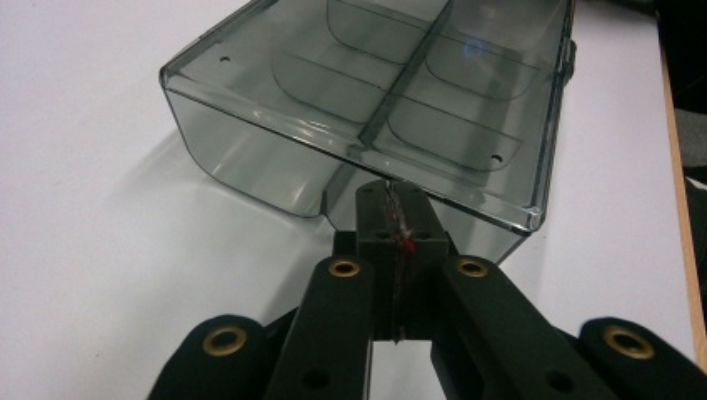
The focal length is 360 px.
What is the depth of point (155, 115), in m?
0.172
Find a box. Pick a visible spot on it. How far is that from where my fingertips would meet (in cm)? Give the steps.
Where the fingertips would meet: pixel (384, 224), depth: about 11.4 cm
Box: pixel (332, 94), depth: about 19.1 cm
Ahead = object depth - fingertip depth = 19.1 - 11.4 = 7.7 cm
Right of the fingertips: about -2.1 cm
Down from the fingertips: about -6.4 cm
Straight-line distance = sqrt(ahead^2 + right^2 + down^2) = sqrt(7.7^2 + (-2.1)^2 + (-6.4)^2) = 10.2 cm
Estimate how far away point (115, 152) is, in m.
0.157
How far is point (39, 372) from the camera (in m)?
0.107
